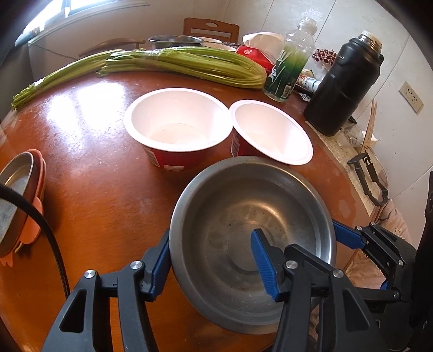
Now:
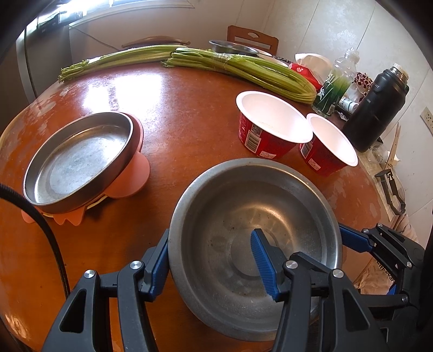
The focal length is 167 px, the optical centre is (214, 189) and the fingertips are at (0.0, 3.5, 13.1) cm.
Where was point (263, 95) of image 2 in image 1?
[183, 90]
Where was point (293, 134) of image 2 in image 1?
[212, 132]
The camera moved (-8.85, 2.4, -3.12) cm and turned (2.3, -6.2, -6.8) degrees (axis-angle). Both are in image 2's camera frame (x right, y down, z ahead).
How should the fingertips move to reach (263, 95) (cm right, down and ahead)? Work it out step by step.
Match in image 1: (183, 90)
Lens distortion: too large to triangulate
Estimated depth: about 20.8 cm
Right of the camera: about 7.2 cm
Down from the camera: about -13.8 cm
From the fingertips = (right, down, depth) - fingertips = (7.2, -13.8, 20.8) - (0.0, 3.5, 13.1) = (7.2, -17.3, 7.7) cm
Between the fingers? no
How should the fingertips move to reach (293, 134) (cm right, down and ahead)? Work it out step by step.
Match in image 1: (212, 132)
Lens distortion: too large to triangulate
Estimated depth: about 21.2 cm
Right of the camera: about 11.4 cm
Down from the camera: about -7.9 cm
From the fingertips = (right, down, depth) - fingertips = (11.4, -7.9, 21.2) - (0.0, 3.5, 13.1) = (11.4, -11.4, 8.1) cm
Between the fingers? no
